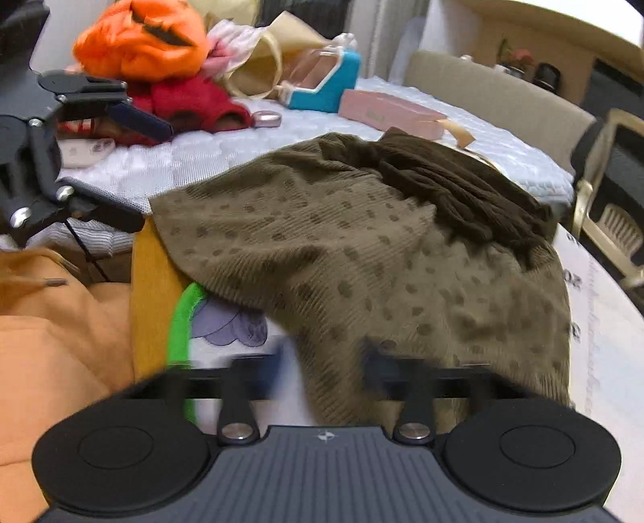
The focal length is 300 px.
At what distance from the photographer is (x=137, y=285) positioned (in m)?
0.176

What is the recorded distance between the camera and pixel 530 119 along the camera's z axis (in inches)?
43.07

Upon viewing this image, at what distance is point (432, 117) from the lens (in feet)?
1.813

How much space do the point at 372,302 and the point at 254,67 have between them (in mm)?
735

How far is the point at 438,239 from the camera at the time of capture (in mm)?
243

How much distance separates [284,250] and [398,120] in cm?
50.6

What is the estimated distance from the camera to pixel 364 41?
6.925 feet

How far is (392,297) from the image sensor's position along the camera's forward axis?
181 mm

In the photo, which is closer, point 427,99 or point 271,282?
point 271,282

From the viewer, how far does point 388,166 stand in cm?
30.4

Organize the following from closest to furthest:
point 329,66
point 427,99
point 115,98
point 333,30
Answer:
point 115,98 → point 329,66 → point 427,99 → point 333,30

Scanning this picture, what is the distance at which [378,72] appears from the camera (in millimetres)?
2299

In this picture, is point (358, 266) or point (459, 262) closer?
point (358, 266)

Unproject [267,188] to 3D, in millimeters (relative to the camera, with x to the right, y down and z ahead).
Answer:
(-52, -75, 256)

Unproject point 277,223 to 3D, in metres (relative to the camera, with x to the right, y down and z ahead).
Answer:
(-0.035, -0.036, 0.212)

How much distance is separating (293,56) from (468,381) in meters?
0.796

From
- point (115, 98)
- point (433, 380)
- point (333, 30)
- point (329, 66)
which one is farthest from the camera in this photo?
point (333, 30)

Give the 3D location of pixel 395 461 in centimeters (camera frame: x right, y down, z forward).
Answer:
(1.3, 3.4, 4.6)

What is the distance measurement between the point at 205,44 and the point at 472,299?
0.619 metres

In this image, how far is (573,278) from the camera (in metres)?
0.276

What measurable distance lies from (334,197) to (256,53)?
24.54 inches

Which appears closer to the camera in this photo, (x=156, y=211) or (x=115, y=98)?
(x=115, y=98)

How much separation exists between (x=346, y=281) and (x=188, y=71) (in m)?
0.537
